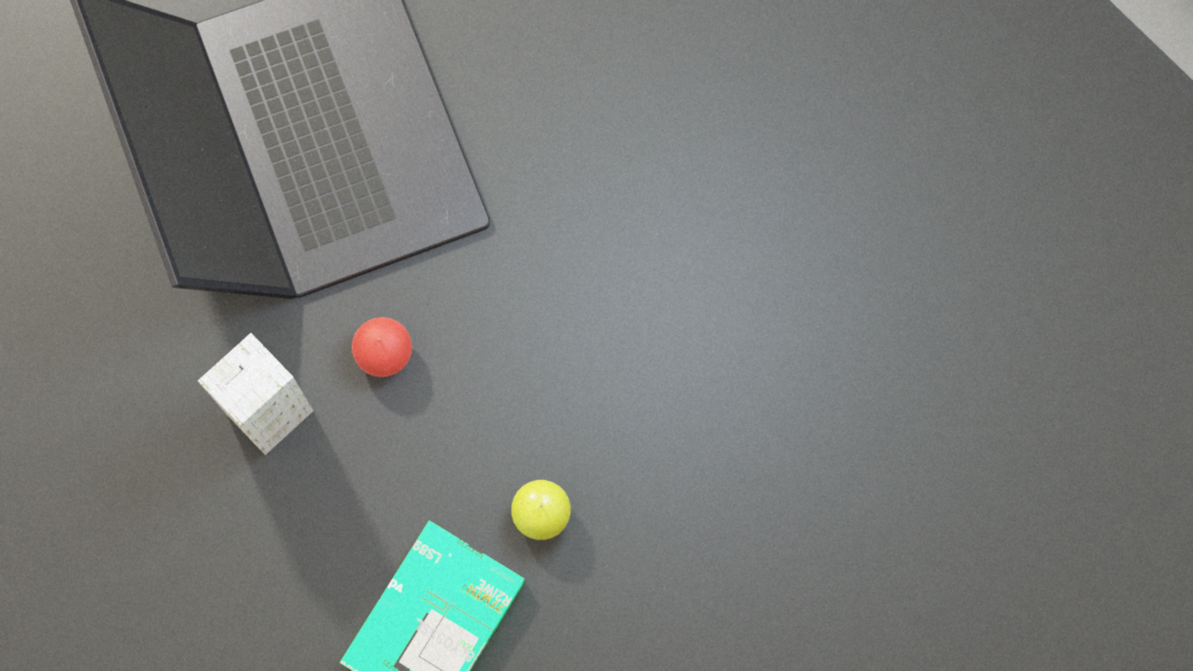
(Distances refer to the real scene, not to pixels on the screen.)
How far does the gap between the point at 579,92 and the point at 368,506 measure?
0.547m

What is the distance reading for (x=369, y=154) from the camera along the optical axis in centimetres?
208.0

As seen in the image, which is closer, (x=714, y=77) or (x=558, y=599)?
(x=558, y=599)

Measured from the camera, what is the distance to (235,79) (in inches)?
82.52

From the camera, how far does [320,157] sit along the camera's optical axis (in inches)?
81.81

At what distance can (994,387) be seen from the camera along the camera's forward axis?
205.8 centimetres

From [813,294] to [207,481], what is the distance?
2.368ft

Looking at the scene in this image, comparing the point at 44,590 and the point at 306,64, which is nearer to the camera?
the point at 44,590

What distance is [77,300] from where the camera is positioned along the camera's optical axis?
2.040 meters

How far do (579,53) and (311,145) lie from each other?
335 mm

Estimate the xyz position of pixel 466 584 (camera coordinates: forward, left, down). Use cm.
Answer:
(195.5, 14.2, 27.2)

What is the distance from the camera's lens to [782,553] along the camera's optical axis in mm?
2004

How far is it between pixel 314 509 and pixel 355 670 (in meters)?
0.188

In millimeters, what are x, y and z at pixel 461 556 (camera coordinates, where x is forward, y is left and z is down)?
(1962, 148, 242)

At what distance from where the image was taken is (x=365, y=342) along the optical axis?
78.03 inches

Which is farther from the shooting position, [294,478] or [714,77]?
[714,77]

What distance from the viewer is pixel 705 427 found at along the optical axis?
2.034 meters
